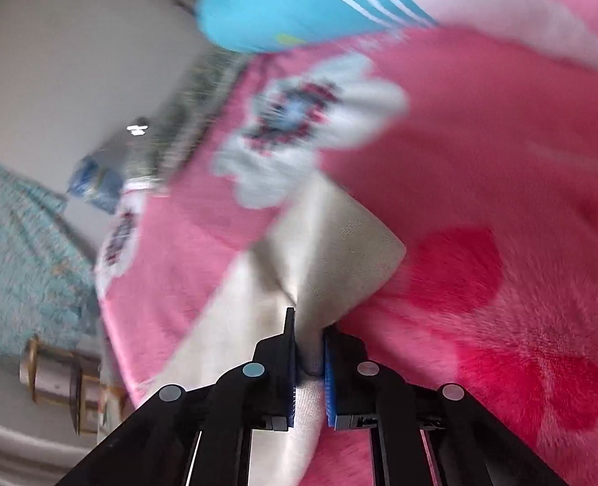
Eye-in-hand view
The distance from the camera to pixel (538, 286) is 3.5 in.
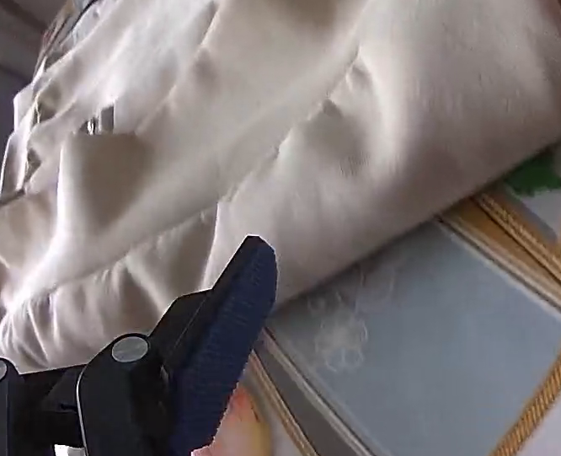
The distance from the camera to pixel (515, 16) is 4.6 in.
